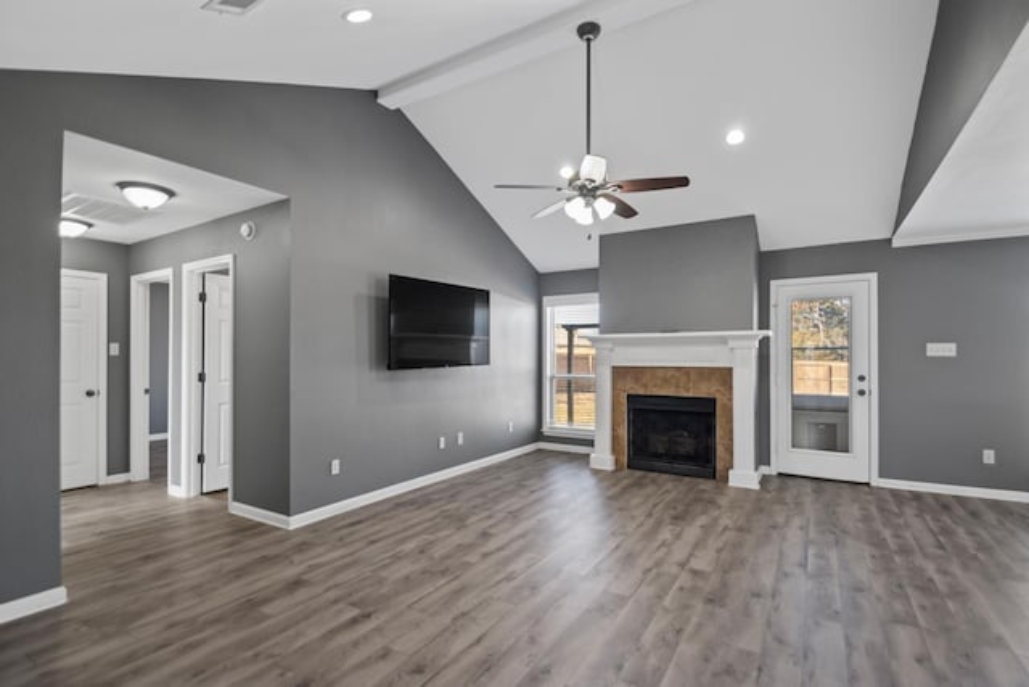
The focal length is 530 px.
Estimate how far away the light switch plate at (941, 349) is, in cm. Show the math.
Opposite edges: (925, 349), (957, 349)
True span: about 30.9 cm
Apparent span = 957 - 925 = 32 px
Depth = focal length * true span / apparent span = 530 * 30.9 / 32 = 511.8 cm
